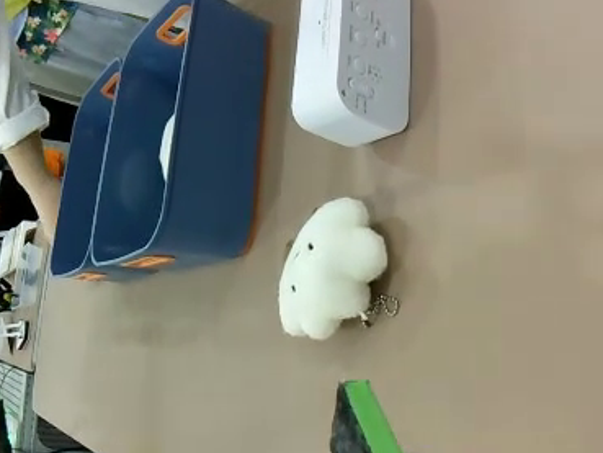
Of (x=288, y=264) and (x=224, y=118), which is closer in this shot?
(x=288, y=264)

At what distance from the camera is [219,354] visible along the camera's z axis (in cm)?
55.1

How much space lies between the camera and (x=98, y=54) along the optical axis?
2.056 m

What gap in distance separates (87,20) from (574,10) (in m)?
1.902

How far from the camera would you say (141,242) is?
0.668m

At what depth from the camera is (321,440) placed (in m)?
0.411

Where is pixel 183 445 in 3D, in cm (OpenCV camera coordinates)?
(-11.5, 22.3, 56.5)

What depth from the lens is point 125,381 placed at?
0.722 metres

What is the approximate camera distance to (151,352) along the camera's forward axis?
675 mm

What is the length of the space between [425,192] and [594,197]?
0.123 m

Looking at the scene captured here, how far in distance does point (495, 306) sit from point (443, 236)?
0.062 metres

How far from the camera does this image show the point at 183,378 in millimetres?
596

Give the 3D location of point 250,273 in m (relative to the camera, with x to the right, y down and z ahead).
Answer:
(-0.046, 0.043, 0.535)

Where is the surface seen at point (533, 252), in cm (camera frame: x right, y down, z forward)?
(12.8, 1.4, 30.9)

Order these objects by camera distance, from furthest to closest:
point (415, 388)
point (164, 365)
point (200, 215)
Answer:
point (164, 365) → point (200, 215) → point (415, 388)

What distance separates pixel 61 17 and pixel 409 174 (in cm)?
179.7

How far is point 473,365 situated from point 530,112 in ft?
0.490

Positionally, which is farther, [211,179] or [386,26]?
[211,179]

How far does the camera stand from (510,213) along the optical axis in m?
0.327

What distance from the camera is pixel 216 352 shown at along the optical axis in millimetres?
556

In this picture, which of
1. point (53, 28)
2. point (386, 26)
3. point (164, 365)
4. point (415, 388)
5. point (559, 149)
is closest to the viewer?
point (559, 149)

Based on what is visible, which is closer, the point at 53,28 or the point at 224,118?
the point at 224,118

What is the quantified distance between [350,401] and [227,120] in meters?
0.432
